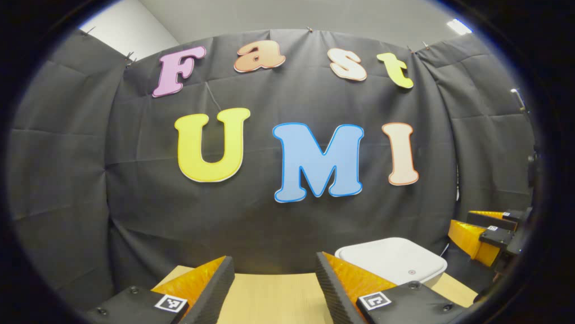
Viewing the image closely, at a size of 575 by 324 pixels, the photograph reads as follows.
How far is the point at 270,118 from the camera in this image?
545 mm

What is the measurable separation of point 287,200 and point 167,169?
0.427 metres

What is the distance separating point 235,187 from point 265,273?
0.362m

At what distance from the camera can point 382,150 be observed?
0.551 meters

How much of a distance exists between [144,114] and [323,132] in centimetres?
68.6

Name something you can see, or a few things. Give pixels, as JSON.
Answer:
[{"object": "bin", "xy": [396, 261]}, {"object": "wooden table", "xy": [261, 313]}]

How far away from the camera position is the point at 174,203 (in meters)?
0.514

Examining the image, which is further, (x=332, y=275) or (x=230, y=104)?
(x=230, y=104)

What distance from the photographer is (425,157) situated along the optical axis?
527 millimetres

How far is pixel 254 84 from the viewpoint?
55.3cm

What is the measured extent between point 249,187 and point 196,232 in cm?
26.3

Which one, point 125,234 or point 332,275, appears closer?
point 332,275

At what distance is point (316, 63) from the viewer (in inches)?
22.60

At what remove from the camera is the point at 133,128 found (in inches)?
20.58

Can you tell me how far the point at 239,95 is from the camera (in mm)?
549

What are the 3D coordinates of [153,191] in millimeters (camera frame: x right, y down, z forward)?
(-483, 111, 512)

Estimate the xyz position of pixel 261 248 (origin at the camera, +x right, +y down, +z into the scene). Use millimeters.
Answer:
(-80, 319, 523)
